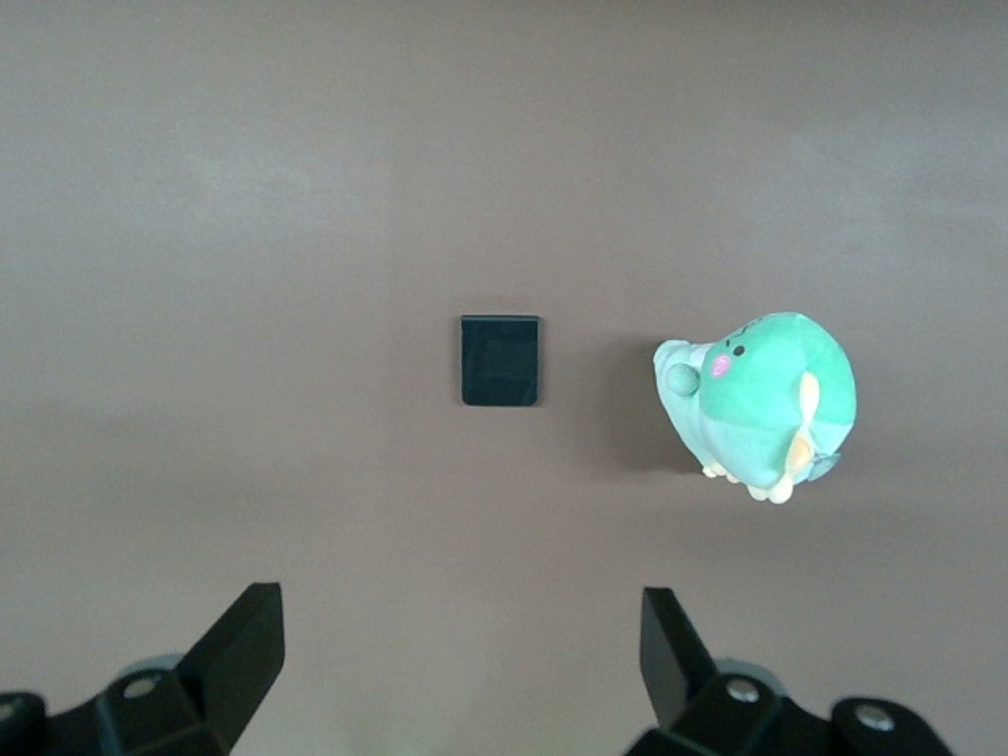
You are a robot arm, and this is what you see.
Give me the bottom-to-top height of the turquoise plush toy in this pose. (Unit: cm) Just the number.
18.5
